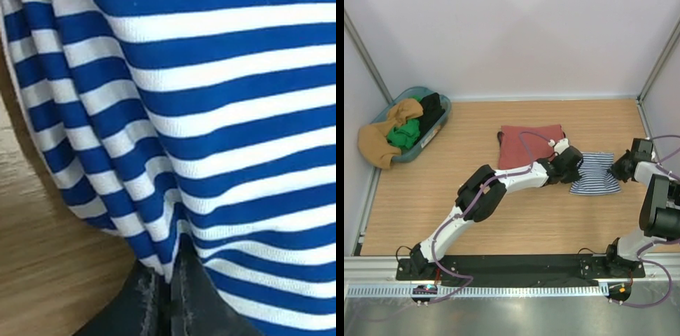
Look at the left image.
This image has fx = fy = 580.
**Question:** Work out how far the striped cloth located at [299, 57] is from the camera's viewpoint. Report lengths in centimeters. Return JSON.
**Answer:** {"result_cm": 13.5}

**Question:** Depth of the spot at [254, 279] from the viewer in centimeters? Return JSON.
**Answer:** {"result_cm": 14.7}

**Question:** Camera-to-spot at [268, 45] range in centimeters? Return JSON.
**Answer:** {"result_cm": 13.0}

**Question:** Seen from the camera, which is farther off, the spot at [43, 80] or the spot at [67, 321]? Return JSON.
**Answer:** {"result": "spot at [67, 321]"}

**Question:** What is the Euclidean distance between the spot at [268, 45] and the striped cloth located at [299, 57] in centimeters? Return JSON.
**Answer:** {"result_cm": 1.0}

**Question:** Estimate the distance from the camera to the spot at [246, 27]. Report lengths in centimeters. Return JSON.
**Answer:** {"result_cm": 12.5}

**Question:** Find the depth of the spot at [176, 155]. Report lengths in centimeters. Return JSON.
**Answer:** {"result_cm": 12.1}

